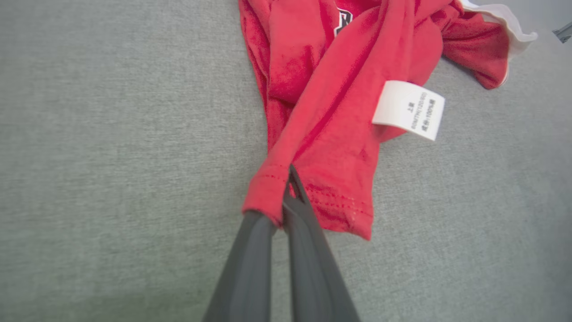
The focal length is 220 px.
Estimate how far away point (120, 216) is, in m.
0.11
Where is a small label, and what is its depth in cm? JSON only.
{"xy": [410, 105], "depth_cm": 11.4}
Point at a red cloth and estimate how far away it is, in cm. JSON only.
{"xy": [322, 73], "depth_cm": 11.9}
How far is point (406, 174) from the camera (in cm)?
15.3
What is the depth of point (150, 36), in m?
0.15
